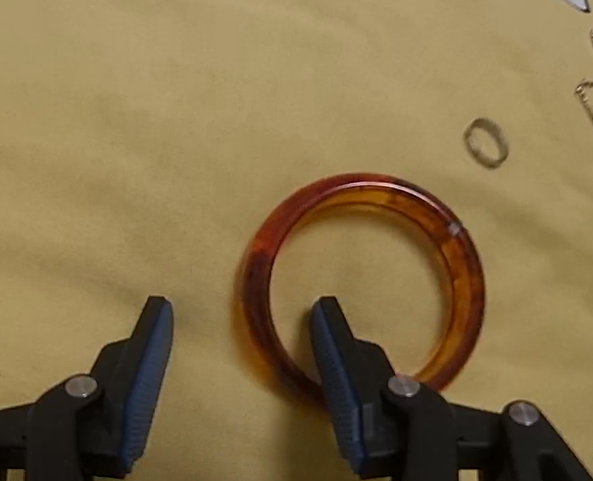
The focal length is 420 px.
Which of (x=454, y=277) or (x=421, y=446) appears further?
(x=454, y=277)

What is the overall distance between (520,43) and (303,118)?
0.154m

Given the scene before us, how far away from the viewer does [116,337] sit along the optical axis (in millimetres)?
105

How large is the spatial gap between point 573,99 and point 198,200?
0.210m

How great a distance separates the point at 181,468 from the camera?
9.8cm

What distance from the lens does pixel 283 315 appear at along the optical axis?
117 mm

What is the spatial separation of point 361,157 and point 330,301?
0.175 ft

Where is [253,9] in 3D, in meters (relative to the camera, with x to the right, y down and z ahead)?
(-0.016, -0.098, 0.158)

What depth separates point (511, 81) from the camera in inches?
6.99

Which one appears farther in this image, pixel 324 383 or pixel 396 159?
pixel 396 159

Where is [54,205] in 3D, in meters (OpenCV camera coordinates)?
(-0.074, -0.010, 0.113)

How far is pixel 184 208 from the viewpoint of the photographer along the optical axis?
0.398 ft

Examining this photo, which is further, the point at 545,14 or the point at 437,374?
the point at 545,14

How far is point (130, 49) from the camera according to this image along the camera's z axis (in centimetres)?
13.8

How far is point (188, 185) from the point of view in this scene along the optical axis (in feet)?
0.407

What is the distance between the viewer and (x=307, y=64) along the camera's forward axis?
0.151 m

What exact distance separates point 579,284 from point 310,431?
0.417 feet
